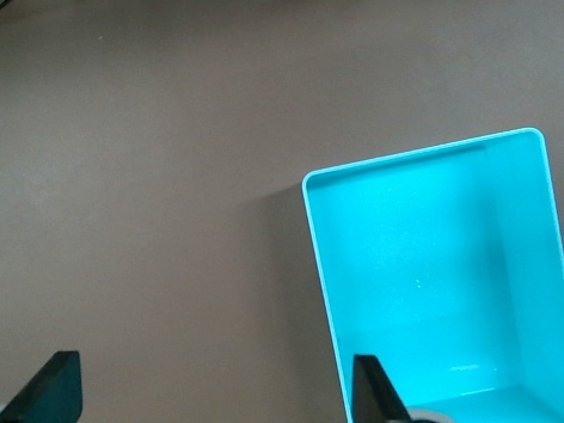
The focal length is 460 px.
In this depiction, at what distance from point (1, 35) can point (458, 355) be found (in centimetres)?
68.6

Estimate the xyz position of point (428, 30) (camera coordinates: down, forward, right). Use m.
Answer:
(-0.217, 0.557, 0.175)

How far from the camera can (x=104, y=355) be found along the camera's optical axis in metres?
0.570

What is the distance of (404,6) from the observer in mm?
555

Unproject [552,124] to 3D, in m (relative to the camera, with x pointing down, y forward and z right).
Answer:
(-0.104, 0.568, 0.323)

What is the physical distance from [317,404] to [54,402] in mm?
501

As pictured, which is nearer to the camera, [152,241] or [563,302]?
[563,302]

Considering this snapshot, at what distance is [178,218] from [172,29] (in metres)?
0.231

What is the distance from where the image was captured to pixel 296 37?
553 millimetres

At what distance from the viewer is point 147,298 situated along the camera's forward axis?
22.31 inches

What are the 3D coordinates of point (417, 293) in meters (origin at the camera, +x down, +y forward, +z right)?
(0.099, 0.573, 0.163)

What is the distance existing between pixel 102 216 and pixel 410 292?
1.274 ft

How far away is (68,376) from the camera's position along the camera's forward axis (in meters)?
0.138

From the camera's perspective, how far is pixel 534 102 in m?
0.566

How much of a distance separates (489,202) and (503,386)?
0.225 meters

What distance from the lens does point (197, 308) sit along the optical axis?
0.569 metres

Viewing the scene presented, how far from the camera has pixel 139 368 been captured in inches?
22.51

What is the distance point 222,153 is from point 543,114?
0.387 meters

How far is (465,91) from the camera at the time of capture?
563 mm

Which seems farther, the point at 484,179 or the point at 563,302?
the point at 484,179

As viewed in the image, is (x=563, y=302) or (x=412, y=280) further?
(x=412, y=280)
